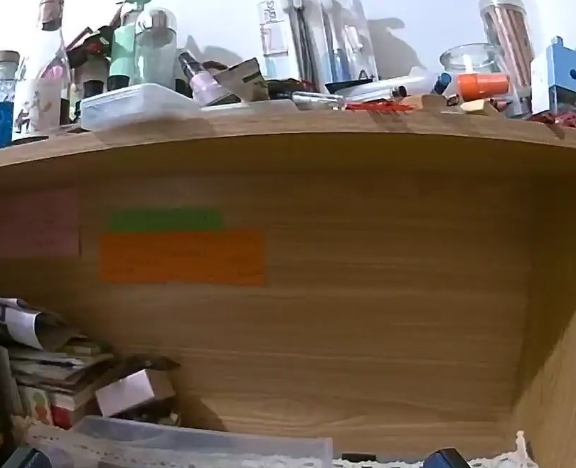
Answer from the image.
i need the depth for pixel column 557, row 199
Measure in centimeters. Roughly 40.1 cm.
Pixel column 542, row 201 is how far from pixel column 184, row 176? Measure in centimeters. I'd say 41.0 cm.
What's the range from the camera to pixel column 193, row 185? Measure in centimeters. Estimated at 50.1 cm.
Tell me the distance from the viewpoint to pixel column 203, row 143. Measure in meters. 0.298 m from the camera.
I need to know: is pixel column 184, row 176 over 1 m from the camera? No.
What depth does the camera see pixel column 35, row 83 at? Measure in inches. 12.7 in or so.
